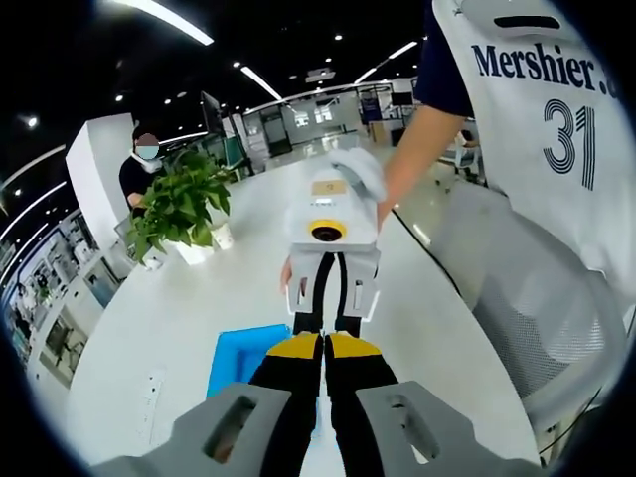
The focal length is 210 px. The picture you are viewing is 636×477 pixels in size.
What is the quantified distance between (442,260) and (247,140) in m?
5.783

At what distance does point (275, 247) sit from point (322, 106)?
5.429m

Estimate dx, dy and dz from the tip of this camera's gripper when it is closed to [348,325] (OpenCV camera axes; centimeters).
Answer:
(2.0, 1.6, 5.3)

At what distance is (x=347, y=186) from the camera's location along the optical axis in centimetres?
15.5

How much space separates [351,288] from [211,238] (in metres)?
0.492

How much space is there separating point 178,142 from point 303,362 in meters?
5.834

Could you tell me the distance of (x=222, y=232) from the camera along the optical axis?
1.992ft

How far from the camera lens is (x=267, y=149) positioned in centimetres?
514.7

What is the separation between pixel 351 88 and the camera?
14.760 feet

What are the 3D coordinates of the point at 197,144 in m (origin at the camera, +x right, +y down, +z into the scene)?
(-3.129, -2.381, 4.229)

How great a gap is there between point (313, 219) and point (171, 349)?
1.426ft

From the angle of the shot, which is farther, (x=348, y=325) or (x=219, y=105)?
(x=219, y=105)

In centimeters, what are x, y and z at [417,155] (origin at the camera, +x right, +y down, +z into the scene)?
(13.4, -11.6, 25.3)

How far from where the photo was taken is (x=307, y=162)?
1.518 m

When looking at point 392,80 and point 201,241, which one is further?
point 392,80

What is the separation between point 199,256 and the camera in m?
0.599

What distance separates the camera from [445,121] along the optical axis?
0.764ft

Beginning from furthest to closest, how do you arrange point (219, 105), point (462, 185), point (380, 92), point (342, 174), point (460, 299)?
point (380, 92)
point (219, 105)
point (462, 185)
point (460, 299)
point (342, 174)

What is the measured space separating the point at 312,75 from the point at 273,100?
123.0 cm

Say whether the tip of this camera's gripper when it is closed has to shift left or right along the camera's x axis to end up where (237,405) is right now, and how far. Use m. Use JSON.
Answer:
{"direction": "left", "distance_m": 0.029}

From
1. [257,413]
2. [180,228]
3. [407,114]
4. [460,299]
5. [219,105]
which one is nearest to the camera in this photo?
[257,413]

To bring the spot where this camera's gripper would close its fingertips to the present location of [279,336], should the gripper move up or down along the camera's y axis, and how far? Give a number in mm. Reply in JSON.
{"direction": "down", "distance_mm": 85}

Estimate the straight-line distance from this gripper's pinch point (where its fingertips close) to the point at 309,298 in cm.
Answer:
7.0

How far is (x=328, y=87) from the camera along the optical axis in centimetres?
448.6

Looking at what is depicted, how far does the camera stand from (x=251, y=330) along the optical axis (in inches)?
10.98

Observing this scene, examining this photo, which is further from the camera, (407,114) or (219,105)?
(407,114)

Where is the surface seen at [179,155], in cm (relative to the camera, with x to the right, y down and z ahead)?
(-40.3, -23.7, 46.1)
